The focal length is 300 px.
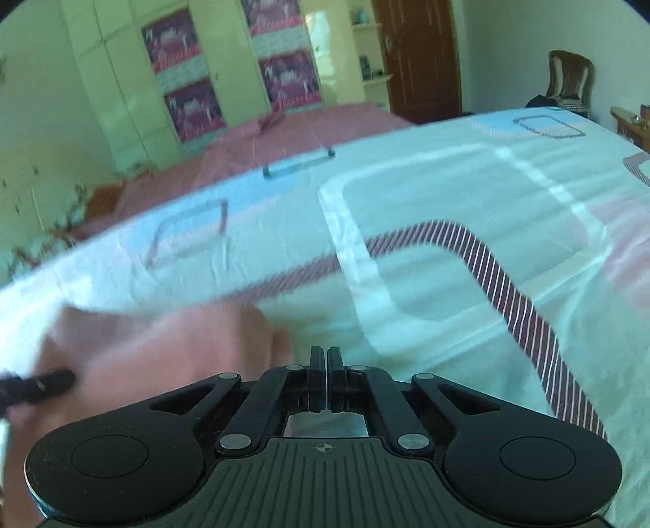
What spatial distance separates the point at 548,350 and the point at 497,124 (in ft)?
1.297

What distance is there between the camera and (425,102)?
2.504 meters

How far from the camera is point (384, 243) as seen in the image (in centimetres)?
23.9

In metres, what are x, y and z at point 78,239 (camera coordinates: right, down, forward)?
(-1.162, -0.194, 1.072)

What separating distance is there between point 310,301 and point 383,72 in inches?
110.48

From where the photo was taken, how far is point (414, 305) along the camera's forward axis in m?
0.191

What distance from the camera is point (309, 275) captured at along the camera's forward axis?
0.232 metres

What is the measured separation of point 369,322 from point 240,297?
104mm

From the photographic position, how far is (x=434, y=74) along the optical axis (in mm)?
2314

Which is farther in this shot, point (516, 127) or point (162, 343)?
point (516, 127)

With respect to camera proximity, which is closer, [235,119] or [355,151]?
[355,151]

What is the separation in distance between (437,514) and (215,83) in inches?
94.23

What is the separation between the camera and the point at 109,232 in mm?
412

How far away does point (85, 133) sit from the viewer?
59.35 inches

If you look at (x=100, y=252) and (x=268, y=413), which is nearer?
(x=268, y=413)

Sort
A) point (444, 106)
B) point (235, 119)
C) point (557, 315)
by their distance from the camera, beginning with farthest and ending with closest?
point (444, 106) > point (235, 119) > point (557, 315)

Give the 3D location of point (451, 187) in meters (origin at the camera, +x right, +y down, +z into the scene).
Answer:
(0.127, -0.094, 0.277)

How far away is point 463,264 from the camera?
0.204 metres

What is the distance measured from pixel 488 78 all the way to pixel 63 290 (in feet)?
10.507

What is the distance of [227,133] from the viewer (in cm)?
146.4

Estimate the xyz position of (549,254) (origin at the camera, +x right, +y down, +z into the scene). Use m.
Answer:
(0.174, -0.021, 0.188)

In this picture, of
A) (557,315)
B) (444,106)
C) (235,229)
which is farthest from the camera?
(444,106)

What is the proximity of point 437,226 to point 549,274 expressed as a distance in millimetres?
102
